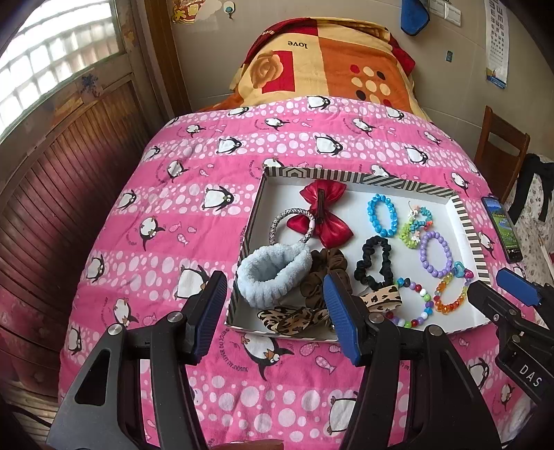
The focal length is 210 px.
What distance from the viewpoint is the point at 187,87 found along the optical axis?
2.164 ft

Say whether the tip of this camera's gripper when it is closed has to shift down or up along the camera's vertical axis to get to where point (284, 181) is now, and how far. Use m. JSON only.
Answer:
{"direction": "up", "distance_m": 0.105}

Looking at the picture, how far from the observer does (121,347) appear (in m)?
0.052

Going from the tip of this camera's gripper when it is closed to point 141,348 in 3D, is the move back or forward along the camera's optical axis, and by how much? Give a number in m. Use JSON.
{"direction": "back", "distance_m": 0.071}

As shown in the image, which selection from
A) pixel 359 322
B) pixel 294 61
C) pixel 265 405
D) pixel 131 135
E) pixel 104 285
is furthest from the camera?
pixel 131 135

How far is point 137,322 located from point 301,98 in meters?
0.532

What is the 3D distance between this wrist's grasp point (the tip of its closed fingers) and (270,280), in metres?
0.065

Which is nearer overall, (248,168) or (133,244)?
(133,244)

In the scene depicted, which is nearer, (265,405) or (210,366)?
(265,405)

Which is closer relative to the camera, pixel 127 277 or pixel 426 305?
pixel 426 305

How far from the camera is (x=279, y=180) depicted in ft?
1.066

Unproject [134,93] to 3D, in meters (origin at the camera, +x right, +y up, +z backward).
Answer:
(-0.430, 0.410, -0.453)

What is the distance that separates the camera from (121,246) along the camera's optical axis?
10.85 inches

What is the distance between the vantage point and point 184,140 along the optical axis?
0.418 metres

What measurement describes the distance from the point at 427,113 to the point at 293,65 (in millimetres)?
604

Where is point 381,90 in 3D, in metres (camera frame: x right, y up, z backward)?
(0.288, 0.368, -0.437)

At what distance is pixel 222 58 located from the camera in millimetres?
565

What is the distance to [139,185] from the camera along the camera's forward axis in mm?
355

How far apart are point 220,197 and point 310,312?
0.224m

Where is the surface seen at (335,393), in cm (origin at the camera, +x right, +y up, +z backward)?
(6.2, -17.0, -16.2)

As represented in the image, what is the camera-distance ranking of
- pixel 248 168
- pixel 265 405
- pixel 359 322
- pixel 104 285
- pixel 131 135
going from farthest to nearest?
pixel 131 135
pixel 248 168
pixel 104 285
pixel 265 405
pixel 359 322

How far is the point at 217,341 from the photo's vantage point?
0.657 feet

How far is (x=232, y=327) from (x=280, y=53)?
2.105 feet

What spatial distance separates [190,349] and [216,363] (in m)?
0.163

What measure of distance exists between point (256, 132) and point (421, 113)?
47.6 centimetres

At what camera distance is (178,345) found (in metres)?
0.063

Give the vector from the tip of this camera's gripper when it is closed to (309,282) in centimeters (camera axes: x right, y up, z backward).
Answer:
(3.6, -2.2, -8.0)
